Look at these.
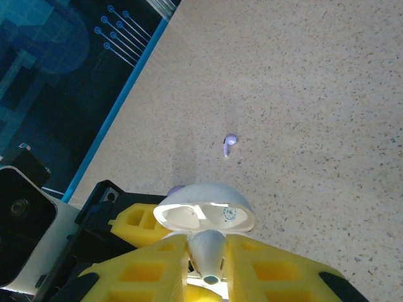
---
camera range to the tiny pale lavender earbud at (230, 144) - 0.353 metres.
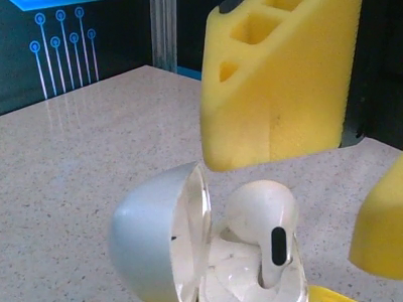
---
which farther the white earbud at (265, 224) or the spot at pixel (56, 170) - The spot at pixel (56, 170).
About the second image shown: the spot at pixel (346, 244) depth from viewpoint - 0.388 metres.
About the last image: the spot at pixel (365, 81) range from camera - 0.117 metres.
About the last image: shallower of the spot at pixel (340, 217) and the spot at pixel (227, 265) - The spot at pixel (227, 265).
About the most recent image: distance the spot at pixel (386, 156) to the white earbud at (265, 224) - 0.531 metres.
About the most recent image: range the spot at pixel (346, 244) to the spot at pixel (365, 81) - 0.311 metres.
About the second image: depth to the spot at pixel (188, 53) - 0.850 metres.
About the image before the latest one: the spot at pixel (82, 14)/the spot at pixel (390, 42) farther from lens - The spot at pixel (82, 14).
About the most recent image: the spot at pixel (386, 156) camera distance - 0.542 metres.
